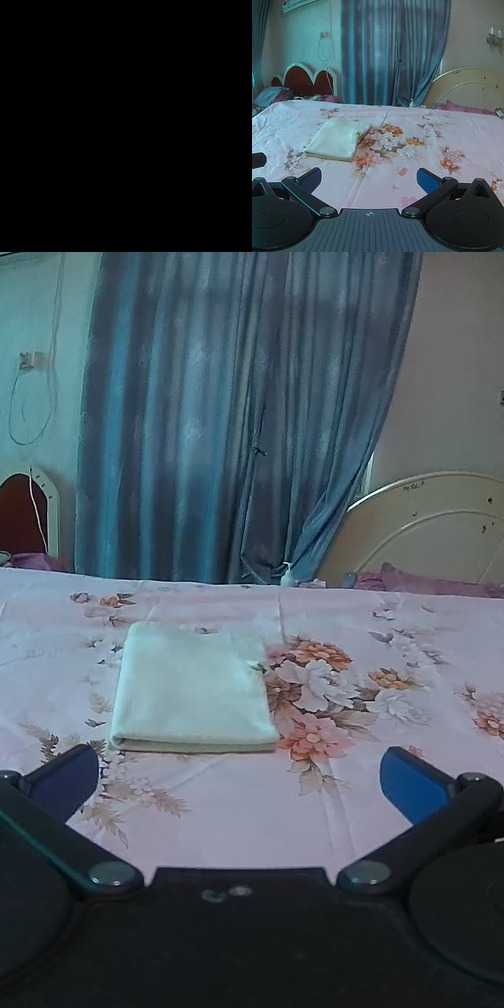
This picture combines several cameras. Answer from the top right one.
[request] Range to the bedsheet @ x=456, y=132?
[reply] 0.65m
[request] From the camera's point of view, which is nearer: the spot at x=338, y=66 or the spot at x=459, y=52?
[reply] the spot at x=459, y=52
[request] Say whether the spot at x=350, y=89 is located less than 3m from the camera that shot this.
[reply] yes
